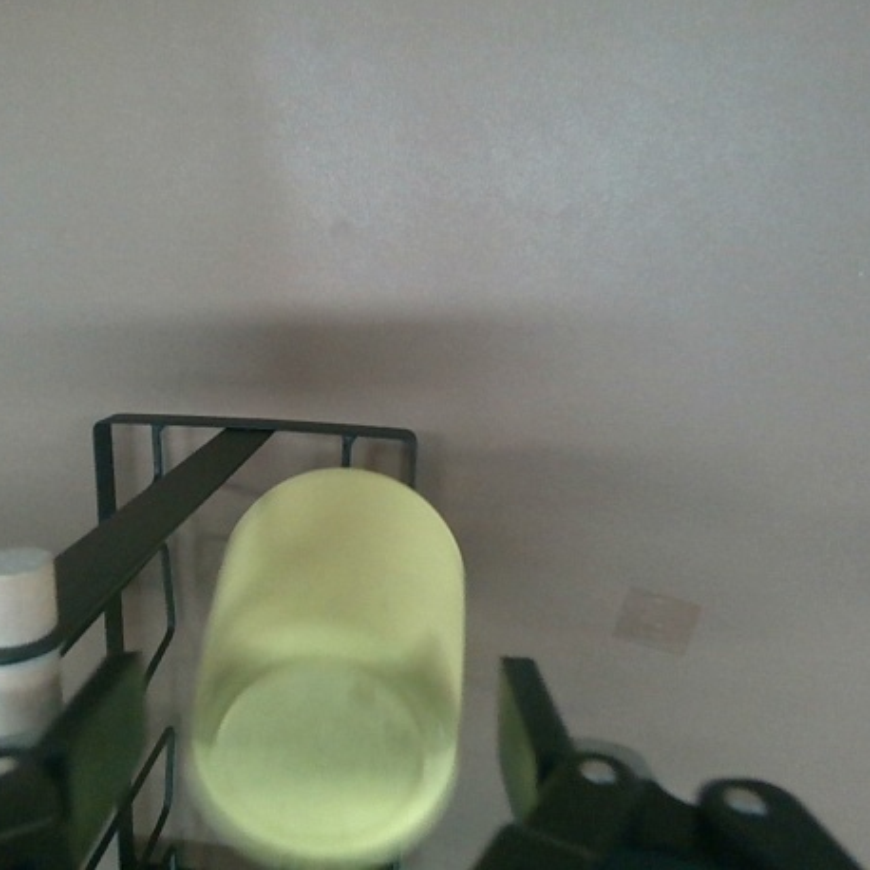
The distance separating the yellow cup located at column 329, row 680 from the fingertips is 0.9 cm.
